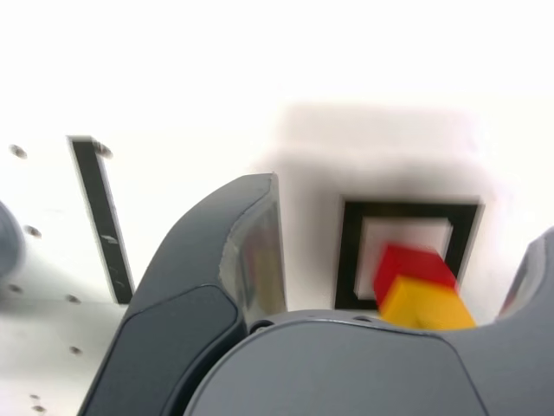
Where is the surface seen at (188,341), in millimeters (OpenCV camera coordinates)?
(-16, 25, 64)

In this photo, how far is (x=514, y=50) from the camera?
193 mm

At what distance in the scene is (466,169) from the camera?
0.23 meters

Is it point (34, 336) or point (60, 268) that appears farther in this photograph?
point (34, 336)

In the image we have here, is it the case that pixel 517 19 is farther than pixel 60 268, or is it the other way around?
pixel 60 268

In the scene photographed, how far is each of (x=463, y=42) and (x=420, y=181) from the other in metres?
0.09

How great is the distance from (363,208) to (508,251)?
0.12 metres

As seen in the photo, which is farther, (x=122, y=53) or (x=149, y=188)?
(x=149, y=188)

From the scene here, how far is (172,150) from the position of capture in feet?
0.76

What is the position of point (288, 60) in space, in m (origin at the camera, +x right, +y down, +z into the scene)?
(0.009, -0.089, 0.202)

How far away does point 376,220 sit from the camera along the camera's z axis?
246mm

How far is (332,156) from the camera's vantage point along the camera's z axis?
0.744 feet

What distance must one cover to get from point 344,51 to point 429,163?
0.09 meters

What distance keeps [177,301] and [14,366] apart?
1.288 feet

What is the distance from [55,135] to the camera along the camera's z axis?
0.760ft

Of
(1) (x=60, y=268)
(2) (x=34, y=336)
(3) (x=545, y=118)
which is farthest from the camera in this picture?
(2) (x=34, y=336)

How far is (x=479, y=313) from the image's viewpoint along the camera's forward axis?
0.28 meters

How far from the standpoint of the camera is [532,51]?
0.631 feet

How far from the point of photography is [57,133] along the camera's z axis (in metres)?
0.23

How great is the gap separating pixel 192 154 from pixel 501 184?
0.21 m

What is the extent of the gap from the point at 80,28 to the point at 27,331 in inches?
11.10

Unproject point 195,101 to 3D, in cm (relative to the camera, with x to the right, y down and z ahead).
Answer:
(-5.1, -6.8, 21.6)

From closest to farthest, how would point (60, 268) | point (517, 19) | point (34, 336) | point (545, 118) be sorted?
point (517, 19) → point (545, 118) → point (60, 268) → point (34, 336)
